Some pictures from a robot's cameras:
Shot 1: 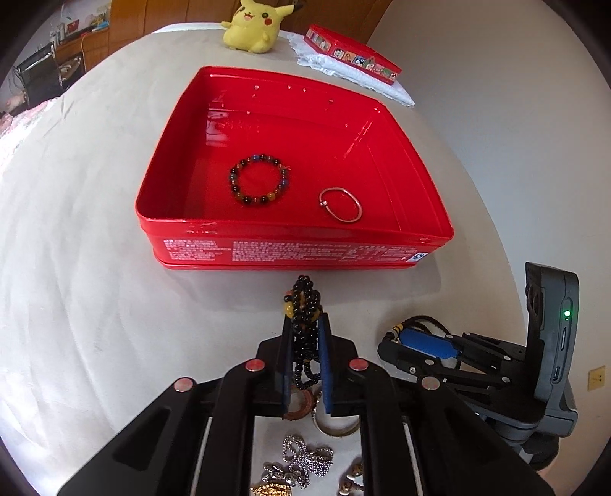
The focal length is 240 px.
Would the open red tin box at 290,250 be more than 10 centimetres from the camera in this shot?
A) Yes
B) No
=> A)
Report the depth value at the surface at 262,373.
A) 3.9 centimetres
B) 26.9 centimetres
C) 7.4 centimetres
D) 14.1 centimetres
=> C)
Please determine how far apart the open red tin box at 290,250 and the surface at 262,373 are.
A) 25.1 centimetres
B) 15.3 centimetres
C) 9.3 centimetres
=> C)
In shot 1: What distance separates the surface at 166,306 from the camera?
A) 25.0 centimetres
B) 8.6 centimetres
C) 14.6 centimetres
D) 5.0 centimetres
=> C)
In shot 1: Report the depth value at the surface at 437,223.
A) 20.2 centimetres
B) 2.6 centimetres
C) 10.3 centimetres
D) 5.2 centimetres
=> A)
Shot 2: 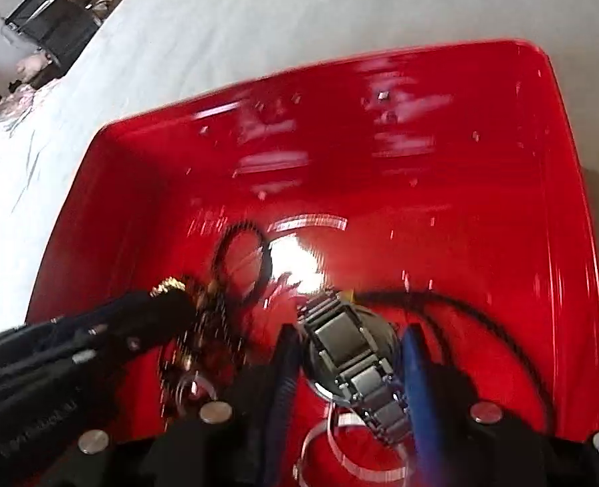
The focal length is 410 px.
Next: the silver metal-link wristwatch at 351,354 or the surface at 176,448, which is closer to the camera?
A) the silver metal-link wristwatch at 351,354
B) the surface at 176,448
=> B)
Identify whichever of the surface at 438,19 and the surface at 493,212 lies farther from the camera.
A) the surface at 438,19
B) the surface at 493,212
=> A)
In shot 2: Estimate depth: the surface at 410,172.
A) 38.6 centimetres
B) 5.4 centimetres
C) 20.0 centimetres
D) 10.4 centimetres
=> C)
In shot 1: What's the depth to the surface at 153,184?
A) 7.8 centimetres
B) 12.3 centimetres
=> B)
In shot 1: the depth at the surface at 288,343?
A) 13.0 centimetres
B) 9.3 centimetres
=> B)
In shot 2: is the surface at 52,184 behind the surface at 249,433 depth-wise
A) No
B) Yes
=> B)
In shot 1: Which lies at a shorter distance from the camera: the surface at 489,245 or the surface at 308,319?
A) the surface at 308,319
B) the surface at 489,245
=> A)
